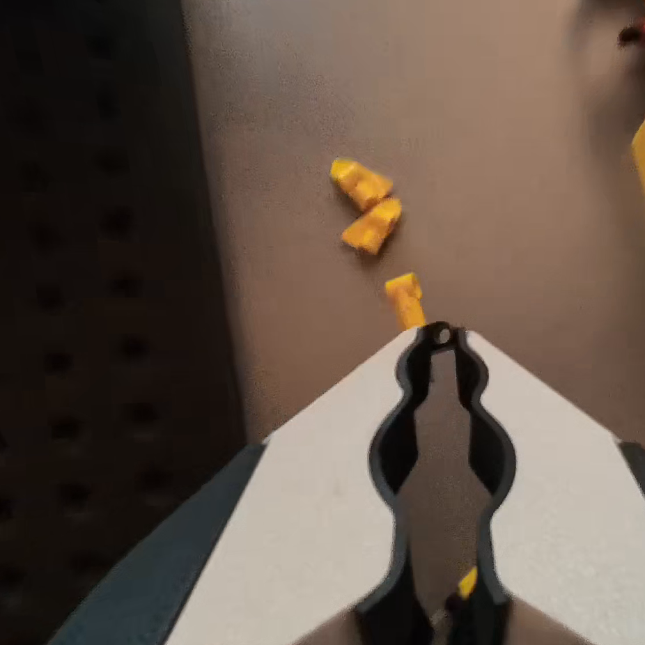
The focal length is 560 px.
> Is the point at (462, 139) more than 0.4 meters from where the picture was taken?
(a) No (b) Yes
a
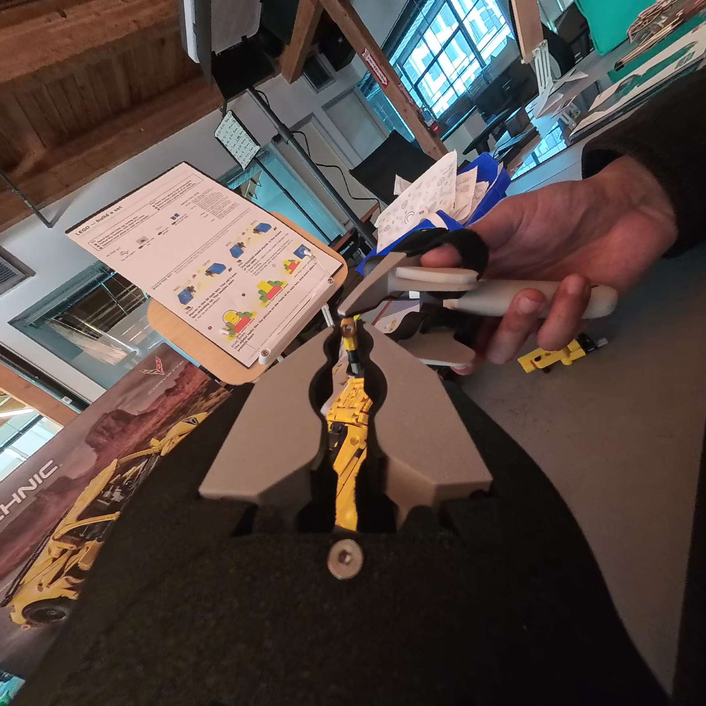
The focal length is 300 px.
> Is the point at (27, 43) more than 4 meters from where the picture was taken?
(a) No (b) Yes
a
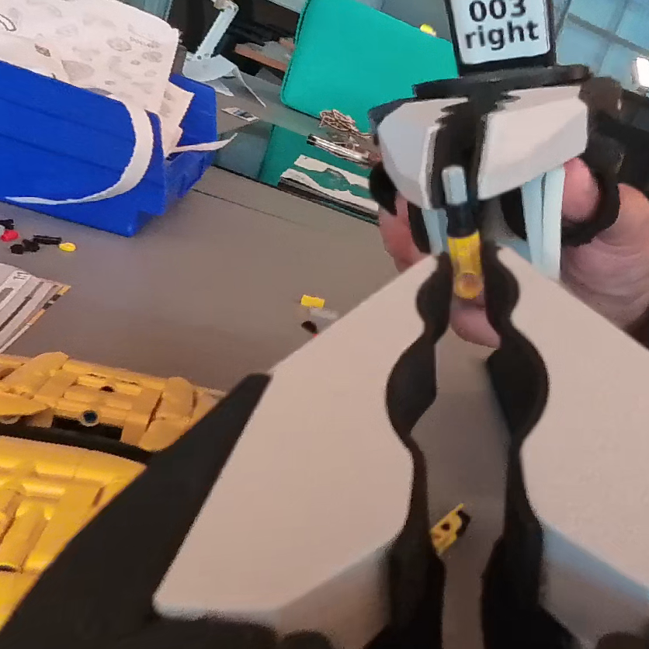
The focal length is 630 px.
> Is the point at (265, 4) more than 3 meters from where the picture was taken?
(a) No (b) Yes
b
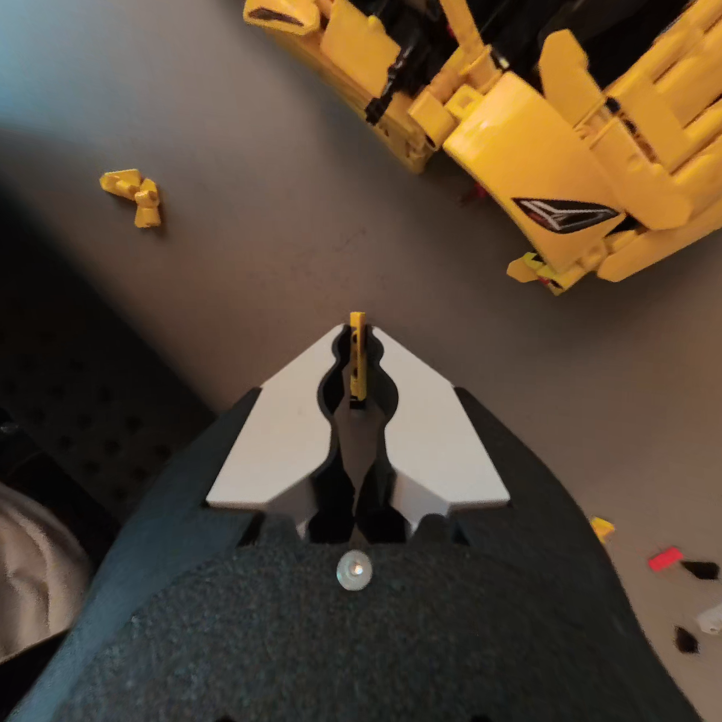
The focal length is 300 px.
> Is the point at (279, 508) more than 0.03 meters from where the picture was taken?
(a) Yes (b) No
a
